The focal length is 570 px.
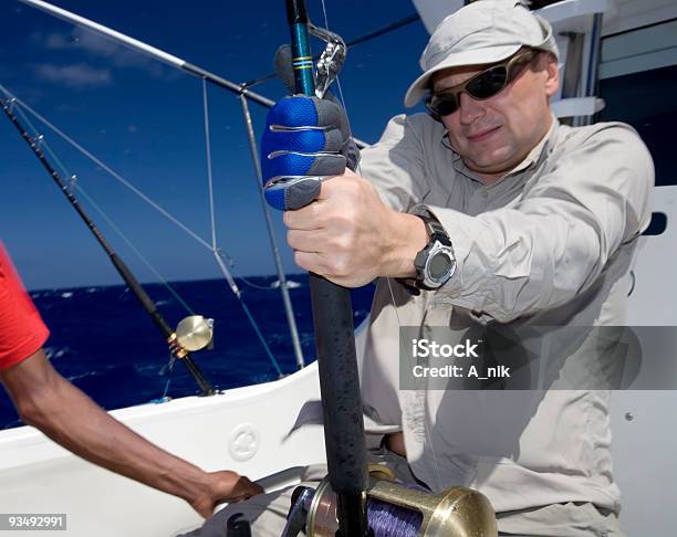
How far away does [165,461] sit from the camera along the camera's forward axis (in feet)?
6.69

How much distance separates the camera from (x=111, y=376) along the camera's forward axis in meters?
11.6

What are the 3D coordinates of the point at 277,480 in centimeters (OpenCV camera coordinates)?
(-28, 96, 256)

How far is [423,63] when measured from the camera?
76.5 inches

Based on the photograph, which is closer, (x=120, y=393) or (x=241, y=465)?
(x=241, y=465)

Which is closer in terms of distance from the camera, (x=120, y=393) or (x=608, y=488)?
(x=608, y=488)

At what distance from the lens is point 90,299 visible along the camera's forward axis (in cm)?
3747

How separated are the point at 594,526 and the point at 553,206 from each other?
93 cm

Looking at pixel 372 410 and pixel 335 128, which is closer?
pixel 335 128

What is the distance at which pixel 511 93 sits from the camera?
5.97ft

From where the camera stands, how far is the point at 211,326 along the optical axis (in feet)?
9.89

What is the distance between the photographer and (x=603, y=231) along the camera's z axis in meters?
1.30

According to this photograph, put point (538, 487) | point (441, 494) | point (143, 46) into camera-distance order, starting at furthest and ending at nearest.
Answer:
point (143, 46), point (538, 487), point (441, 494)

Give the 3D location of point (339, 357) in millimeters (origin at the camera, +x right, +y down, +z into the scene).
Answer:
(1, 167, 1061)

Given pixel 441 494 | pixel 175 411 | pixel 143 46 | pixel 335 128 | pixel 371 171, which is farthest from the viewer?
pixel 143 46

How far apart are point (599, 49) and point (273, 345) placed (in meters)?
13.7

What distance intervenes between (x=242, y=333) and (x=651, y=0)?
1613cm

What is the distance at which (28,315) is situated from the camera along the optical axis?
1.86m

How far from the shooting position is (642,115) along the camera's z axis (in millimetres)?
3037

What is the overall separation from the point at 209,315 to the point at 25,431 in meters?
20.6

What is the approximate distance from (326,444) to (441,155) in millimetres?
1258

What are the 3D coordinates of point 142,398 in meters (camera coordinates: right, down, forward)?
(-3.43, 2.27, 9.88)

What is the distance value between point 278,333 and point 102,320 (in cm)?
831
